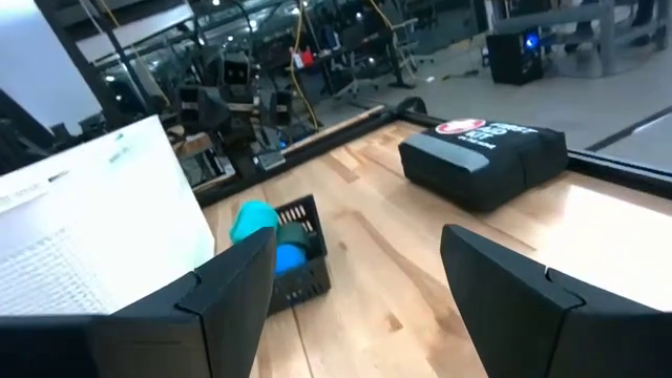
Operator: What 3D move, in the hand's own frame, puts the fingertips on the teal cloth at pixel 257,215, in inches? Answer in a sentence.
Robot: Shift 4.1 inches to the left, 4.7 inches down and 10.7 inches forward.
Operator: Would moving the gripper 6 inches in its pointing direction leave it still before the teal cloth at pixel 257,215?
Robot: Yes.
